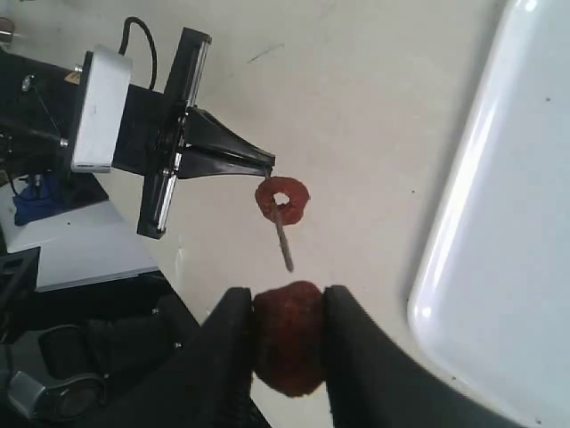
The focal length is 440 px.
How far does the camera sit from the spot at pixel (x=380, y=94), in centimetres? 35.2 cm
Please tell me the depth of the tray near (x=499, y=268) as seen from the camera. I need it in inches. 11.0 in
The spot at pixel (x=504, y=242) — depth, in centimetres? 27.8 cm
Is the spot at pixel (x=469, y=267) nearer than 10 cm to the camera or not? no
